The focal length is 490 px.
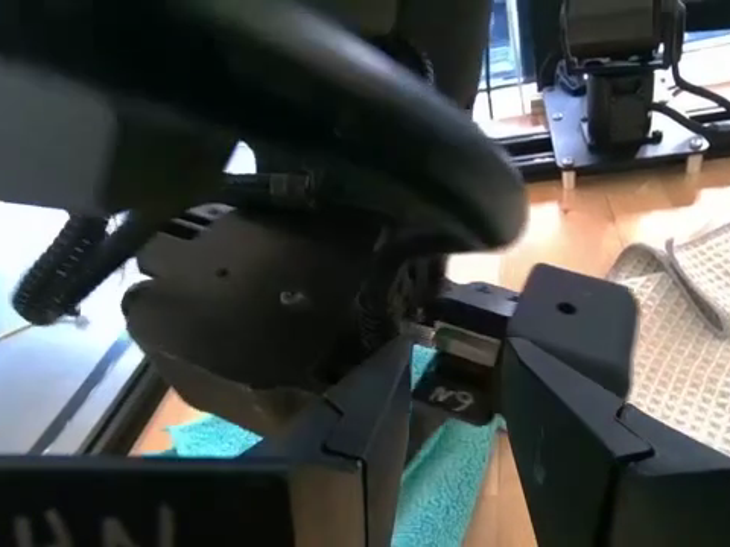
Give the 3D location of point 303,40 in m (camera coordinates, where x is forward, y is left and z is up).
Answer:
(0.071, 0.009, 0.033)

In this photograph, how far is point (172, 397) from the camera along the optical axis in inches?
14.46

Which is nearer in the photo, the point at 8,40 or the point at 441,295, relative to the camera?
the point at 8,40

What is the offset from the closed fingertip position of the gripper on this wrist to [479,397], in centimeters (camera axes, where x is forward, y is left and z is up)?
(5.1, -1.7, -2.1)

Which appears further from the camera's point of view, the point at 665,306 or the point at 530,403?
the point at 665,306

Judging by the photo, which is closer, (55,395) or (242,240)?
(242,240)

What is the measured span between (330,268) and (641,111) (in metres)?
0.403

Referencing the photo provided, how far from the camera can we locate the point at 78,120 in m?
0.075

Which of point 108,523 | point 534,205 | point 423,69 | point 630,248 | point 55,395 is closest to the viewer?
point 108,523

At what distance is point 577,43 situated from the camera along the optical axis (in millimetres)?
379

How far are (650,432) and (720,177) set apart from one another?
43.2 cm

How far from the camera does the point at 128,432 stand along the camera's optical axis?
13.48 inches

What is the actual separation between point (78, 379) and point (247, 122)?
6.937ft

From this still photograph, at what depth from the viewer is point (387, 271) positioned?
122mm

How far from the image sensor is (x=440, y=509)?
0.782 feet

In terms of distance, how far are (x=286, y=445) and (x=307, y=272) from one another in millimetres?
69

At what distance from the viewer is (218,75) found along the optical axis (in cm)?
6.8

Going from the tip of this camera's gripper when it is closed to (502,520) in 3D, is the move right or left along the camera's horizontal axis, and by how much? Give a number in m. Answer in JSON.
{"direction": "right", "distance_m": 0.045}

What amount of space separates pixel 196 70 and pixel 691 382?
286 millimetres

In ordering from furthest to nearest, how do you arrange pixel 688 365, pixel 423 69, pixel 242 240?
pixel 688 365 > pixel 242 240 > pixel 423 69

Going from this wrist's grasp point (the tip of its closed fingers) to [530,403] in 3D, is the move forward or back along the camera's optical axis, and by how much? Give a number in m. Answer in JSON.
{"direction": "back", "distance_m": 0.024}

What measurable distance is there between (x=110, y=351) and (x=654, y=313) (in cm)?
205.6

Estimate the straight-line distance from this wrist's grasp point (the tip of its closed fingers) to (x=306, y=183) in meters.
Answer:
0.067

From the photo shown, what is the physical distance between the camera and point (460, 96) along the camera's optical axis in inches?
5.17

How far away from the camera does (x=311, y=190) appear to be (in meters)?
0.141

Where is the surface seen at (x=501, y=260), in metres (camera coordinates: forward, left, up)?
(0.384, -0.109, 0.010)

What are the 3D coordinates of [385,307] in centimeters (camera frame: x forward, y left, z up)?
(11.8, -0.5, -0.8)
